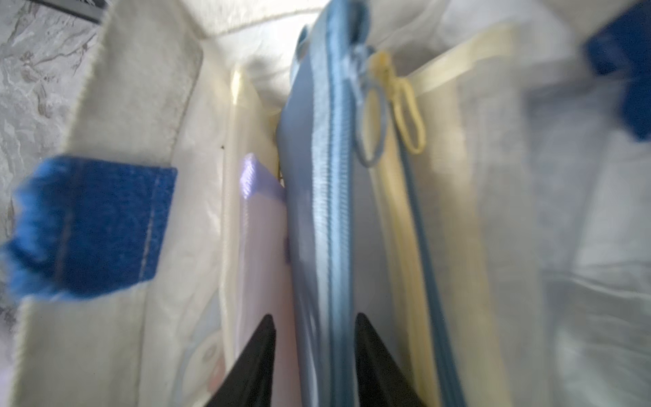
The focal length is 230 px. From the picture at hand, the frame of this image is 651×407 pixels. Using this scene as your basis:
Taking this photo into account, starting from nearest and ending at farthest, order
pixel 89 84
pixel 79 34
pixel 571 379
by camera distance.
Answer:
pixel 89 84 → pixel 571 379 → pixel 79 34

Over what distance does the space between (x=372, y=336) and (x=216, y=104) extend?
10.3cm

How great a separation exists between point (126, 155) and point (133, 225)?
0.020 m

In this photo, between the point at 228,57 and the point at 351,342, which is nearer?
the point at 351,342

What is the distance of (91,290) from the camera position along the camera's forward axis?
0.062 meters

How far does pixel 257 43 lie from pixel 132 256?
0.296ft

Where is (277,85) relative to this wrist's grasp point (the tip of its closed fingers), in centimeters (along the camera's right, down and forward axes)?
(-2.2, -10.7, 2.6)

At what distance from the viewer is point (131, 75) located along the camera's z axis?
0.068m

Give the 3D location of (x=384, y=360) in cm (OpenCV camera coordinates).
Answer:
(2.0, 4.4, 6.7)

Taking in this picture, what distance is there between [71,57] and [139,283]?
1.582ft

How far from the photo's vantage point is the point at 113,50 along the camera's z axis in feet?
0.208

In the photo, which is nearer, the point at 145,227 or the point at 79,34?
the point at 145,227

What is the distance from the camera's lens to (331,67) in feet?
0.231

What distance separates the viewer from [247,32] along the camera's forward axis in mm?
94

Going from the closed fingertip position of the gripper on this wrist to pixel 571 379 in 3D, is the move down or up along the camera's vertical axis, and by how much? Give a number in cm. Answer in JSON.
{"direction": "down", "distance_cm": 2.5}

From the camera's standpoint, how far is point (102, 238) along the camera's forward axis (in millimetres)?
64

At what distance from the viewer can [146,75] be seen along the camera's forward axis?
0.235ft

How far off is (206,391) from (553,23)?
0.649ft

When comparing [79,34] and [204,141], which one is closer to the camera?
[204,141]

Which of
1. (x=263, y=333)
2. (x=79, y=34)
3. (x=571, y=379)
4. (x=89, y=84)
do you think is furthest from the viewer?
(x=79, y=34)

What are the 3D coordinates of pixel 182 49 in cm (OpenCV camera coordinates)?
(-4.7, -4.9, 7.9)

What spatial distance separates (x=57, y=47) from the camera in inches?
13.98

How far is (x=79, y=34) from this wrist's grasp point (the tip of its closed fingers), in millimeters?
543

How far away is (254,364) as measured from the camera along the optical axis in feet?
0.231

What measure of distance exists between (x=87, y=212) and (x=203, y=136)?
0.046 meters

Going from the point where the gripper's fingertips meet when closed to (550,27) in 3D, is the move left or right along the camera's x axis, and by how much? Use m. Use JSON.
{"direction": "right", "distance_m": 0.086}

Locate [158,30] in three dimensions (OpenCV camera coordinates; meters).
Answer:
(-0.050, -0.050, 0.072)
